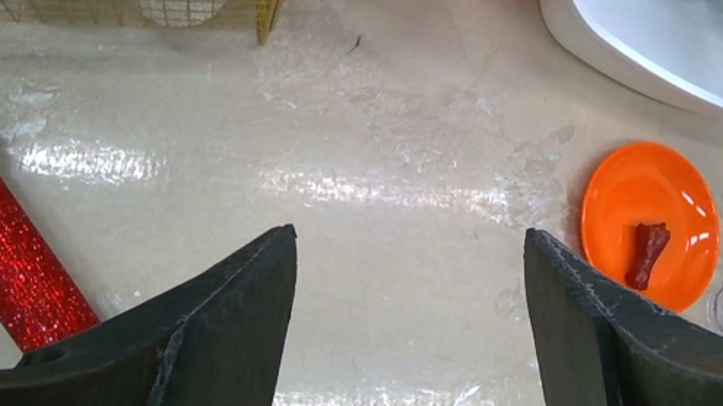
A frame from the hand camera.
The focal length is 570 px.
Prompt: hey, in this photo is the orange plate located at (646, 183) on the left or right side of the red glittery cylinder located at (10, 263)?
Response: right

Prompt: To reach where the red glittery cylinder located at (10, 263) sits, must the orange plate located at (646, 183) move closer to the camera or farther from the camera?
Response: closer

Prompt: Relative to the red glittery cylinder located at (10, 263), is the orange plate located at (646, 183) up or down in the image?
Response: up

